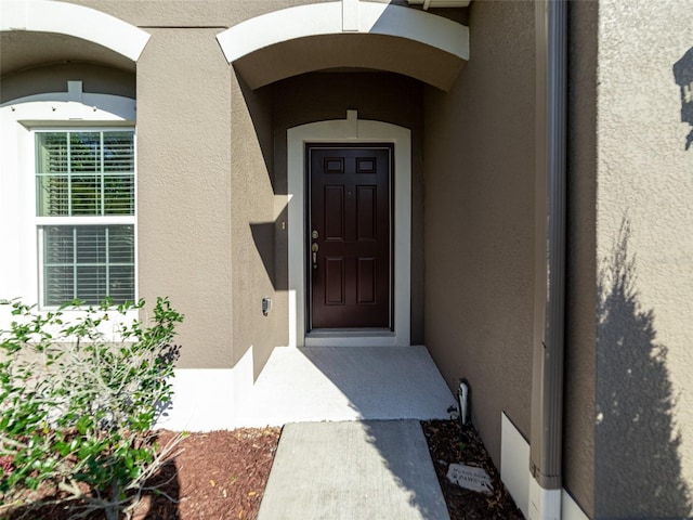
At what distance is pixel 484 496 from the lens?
1751 millimetres

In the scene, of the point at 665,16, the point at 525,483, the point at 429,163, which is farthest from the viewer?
the point at 429,163

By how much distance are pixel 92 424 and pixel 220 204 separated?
1.35 meters

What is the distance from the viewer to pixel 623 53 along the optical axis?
47.8 inches

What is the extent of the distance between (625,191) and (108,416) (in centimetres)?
274

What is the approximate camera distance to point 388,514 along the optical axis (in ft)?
5.38

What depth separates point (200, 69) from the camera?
2268mm

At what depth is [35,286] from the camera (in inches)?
104

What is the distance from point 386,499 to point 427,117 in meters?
3.25

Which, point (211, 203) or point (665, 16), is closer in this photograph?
point (665, 16)

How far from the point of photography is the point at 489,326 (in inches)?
79.7

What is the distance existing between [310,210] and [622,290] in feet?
10.1

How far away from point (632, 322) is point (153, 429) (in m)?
2.62

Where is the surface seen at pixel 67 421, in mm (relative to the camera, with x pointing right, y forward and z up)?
(-1122, 1416, -651)

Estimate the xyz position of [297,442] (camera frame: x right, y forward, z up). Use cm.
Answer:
(-30, 214, -111)

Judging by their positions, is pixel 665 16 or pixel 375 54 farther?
pixel 375 54

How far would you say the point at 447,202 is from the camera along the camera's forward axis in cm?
284

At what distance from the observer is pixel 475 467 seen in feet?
6.40

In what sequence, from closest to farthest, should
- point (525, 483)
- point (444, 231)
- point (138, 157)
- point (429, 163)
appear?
point (525, 483), point (138, 157), point (444, 231), point (429, 163)

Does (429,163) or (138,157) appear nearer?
(138,157)

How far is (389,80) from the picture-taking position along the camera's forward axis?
12.0ft

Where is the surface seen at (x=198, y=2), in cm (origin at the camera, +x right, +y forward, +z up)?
(-94, 225, 164)

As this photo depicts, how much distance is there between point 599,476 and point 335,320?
2932 mm
